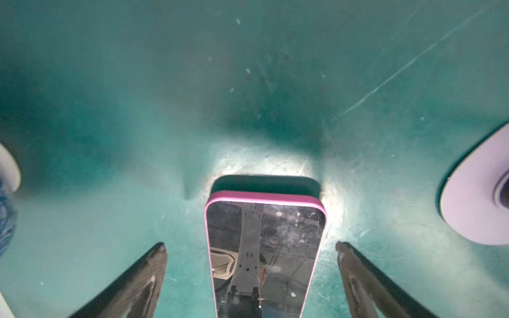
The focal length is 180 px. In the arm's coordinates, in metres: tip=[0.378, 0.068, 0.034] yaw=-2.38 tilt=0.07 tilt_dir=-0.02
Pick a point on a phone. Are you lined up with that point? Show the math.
Phone: pixel (264, 229)
Where the gripper would land: (253, 230)
Error right in the picture ≈ 0.007 m
Error up in the picture ≈ 0.002 m
Picture right, in the arm's axes = (cos(yaw), sin(yaw)) = (cos(-2.38), sin(-2.38)) = (-0.724, -0.690)
Picture up, in the arm's axes = (-sin(yaw), cos(yaw)) = (0.690, -0.724)
Move = error right * picture right + error up * picture up = 0.007 * (-0.724, -0.690) + 0.002 * (0.690, -0.724) = (-0.004, -0.006) m
New position = tip + move = (0.378, 0.068) + (-0.004, -0.006) = (0.374, 0.062) m
Distance to move = sqrt((-0.004)^2 + (-0.006)^2) = 0.007 m
Lined up (within 0.02 m)? 0.007 < 0.02, so yes
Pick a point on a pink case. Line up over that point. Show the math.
Pink case: pixel (221, 195)
Where the gripper would land: (253, 230)
Error right in the picture ≈ -0.018 m
Error up in the picture ≈ 0.024 m
Picture right, in the arm's axes = (cos(yaw), sin(yaw)) = (cos(-2.38), sin(-2.38)) = (-0.724, -0.690)
Picture up, in the arm's axes = (-sin(yaw), cos(yaw)) = (0.690, -0.724)
Move = error right * picture right + error up * picture up = -0.018 * (-0.724, -0.690) + 0.024 * (0.690, -0.724) = (0.030, -0.005) m
New position = tip + move = (0.378, 0.068) + (0.030, -0.005) = (0.408, 0.063) m
Distance to move = sqrt(0.030^2 + (-0.005)^2) = 0.030 m
Lined up before moving (within 0.02 m)? 0.030 >= 0.02, so no
